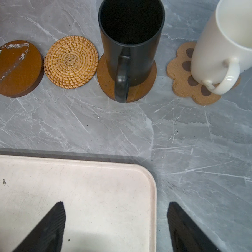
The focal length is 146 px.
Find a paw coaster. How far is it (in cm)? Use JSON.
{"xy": [179, 67], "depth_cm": 26.8}
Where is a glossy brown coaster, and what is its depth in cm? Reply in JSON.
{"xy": [15, 68], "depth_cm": 28.0}
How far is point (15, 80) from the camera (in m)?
0.28
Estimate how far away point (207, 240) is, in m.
0.06
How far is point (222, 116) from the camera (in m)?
0.25
